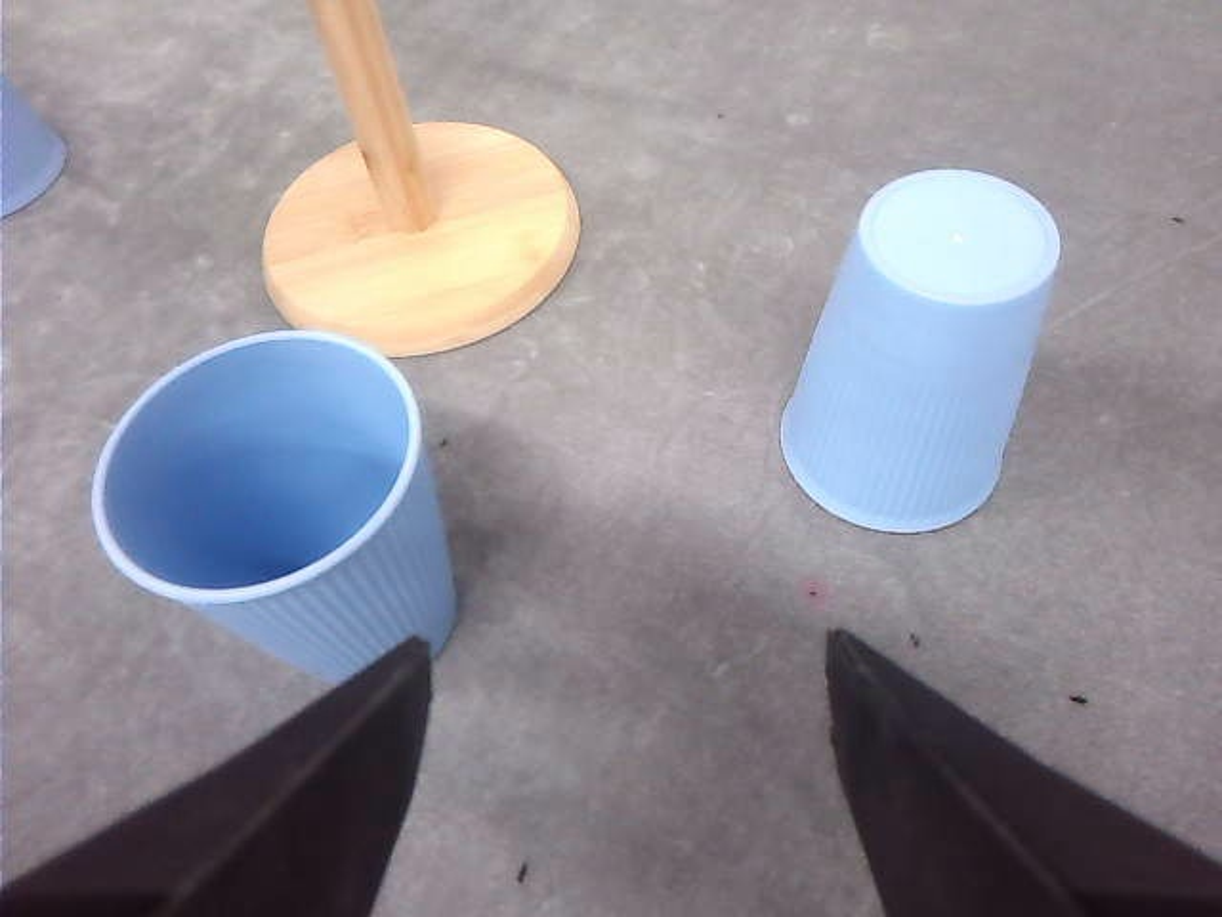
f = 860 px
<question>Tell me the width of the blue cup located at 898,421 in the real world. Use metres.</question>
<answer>0.066</answer>
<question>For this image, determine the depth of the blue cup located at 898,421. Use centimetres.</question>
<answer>27.8</answer>
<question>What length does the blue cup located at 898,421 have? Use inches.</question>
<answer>4.9</answer>
